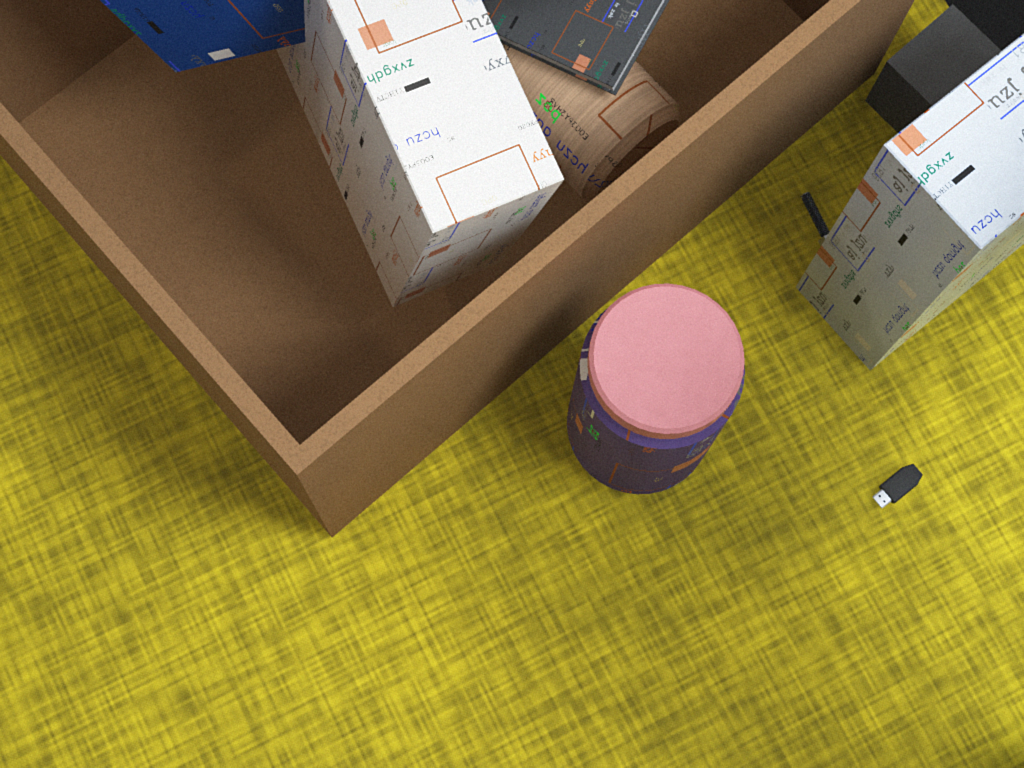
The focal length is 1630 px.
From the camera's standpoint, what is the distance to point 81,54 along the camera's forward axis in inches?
35.11

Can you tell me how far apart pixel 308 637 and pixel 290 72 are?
0.29m

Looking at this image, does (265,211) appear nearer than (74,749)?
No

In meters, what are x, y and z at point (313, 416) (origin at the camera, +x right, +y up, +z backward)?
(-0.105, -0.017, -0.864)

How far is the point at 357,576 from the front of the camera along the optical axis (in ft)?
2.78

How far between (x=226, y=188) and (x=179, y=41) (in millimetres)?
148

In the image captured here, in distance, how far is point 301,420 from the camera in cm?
86.3

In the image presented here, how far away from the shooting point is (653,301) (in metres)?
0.74

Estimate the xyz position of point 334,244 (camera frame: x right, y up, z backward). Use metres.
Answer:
(-0.097, 0.076, -0.888)

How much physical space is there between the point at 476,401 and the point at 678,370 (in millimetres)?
144

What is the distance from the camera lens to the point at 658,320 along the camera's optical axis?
73.7cm

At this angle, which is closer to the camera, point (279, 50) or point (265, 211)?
point (279, 50)

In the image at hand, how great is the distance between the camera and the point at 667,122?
0.85 m

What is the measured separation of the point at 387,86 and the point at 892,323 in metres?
0.29

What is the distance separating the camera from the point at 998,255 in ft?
2.68

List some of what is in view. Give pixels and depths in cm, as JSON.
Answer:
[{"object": "bolt", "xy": [815, 216], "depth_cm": 89.3}]

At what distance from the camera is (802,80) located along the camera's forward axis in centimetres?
79.4
